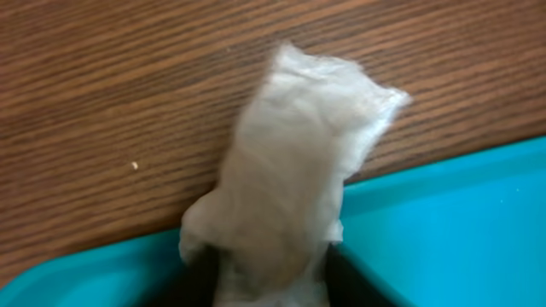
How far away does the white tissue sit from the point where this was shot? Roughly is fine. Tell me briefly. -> Somewhere near 102 mm.
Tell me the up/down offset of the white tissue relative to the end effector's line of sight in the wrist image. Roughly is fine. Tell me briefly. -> Just 41 mm up.
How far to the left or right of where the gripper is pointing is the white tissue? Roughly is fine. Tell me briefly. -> Best guess: 18 mm to the right.
